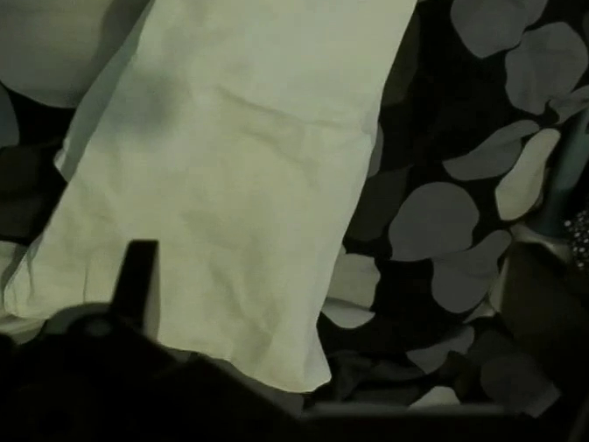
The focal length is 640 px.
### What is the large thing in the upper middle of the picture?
It is a pale, slightly wrinkled piece of cloth.

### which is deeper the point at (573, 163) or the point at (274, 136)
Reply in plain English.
Between the point at (573, 163) and the point at (274, 136), the object deeper in the scene is the point at (573, 163).

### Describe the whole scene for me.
A pale, wrinkled cloth lies on a dark fabric patterned with rounded grey and light shapes. The dark silhouette of the gripper fills the bottom of the view, and the lighting is dim. A few items that are hard to make out sit near the right edge.

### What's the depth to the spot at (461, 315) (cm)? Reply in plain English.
The photo places the spot at (461, 315) at a depth of 66.3 centimetres.

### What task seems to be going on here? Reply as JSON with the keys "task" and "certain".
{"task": "handling or folding a piece of fabric", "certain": false}

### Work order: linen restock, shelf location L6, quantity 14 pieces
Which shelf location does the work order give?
Shelf L6

